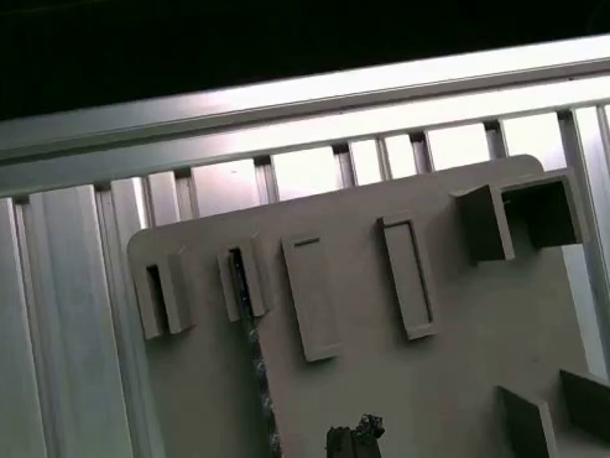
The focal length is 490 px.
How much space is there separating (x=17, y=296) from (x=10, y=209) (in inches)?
1.66

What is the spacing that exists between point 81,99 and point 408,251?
0.882 metres

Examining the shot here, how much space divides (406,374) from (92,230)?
167 mm

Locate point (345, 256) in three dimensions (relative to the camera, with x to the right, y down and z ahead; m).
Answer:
(0.020, 0.014, 0.237)

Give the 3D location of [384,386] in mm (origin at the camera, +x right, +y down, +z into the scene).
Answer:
(38, 76, 233)

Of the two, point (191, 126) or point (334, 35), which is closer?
point (191, 126)

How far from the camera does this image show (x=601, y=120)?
0.255 m

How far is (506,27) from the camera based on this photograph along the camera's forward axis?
0.944 meters

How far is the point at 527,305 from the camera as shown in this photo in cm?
23.8

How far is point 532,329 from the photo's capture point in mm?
237

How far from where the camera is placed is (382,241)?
23.7 centimetres

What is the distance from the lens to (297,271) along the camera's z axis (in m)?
0.226

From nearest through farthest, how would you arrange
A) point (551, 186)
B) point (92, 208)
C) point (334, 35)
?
point (551, 186), point (92, 208), point (334, 35)

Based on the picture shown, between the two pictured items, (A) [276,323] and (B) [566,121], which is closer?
(A) [276,323]

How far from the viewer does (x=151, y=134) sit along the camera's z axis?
25.0cm

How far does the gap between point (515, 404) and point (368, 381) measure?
0.068 meters

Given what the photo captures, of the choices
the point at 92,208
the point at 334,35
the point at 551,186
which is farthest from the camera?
the point at 334,35

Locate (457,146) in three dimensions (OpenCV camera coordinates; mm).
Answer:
(78, -42, 249)

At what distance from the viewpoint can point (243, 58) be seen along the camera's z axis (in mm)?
920

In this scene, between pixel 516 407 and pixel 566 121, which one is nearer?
pixel 516 407

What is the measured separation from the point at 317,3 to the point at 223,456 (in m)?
0.908

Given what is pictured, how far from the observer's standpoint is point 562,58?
9.98 inches

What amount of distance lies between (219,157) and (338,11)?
31.75 inches
